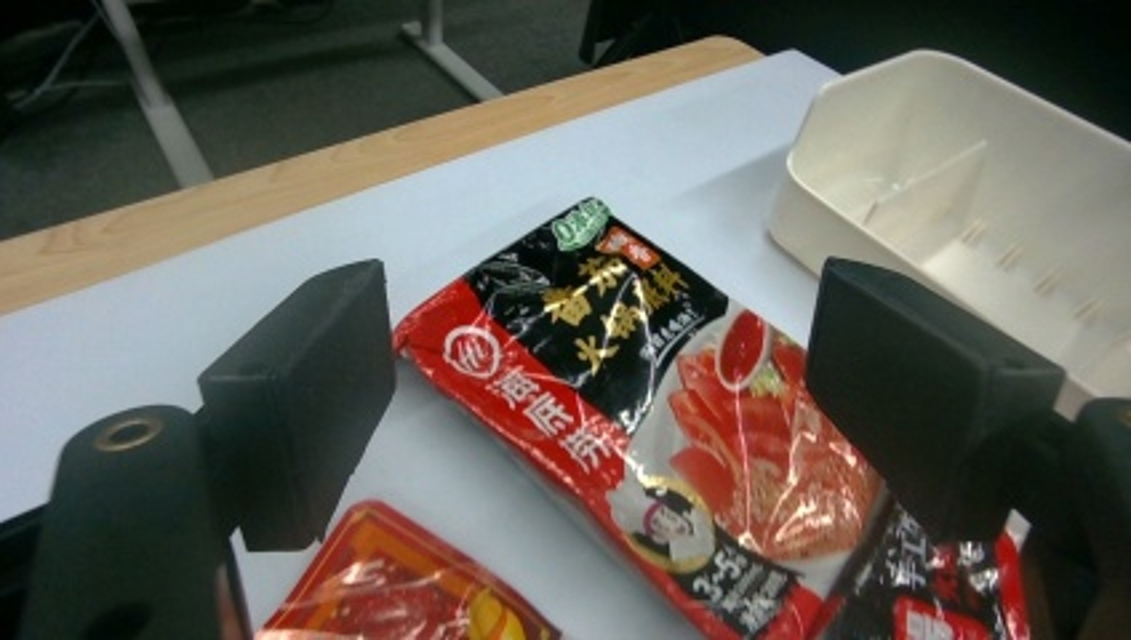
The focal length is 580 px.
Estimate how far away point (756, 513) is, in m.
0.22
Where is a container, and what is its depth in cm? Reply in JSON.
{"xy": [956, 185], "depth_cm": 36.1}
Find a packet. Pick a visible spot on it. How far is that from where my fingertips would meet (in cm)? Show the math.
Where the fingertips would meet: pixel (590, 295), depth ≈ 10.8 cm
Packet: pixel (630, 380), depth ≈ 24.8 cm
Ahead = object depth - fingertip depth = 24.8 - 10.8 = 14.0 cm
Right of the fingertips ≈ 2.3 cm
Down from the fingertips ≈ 3.0 cm
Distance = √(ahead² + right² + down²) = √(14.0² + 2.3² + 3.0²) = 14.5 cm
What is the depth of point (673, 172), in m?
0.40
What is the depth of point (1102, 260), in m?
0.33
